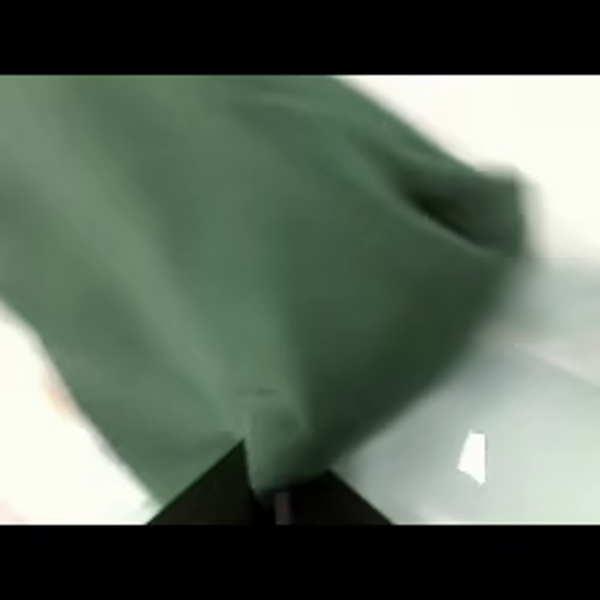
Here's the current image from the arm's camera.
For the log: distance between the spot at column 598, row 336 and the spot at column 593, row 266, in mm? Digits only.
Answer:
14
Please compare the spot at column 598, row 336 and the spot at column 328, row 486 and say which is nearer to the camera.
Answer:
spot at column 598, row 336
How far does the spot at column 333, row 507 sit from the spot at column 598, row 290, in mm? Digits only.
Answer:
71
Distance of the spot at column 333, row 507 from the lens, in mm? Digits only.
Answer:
138
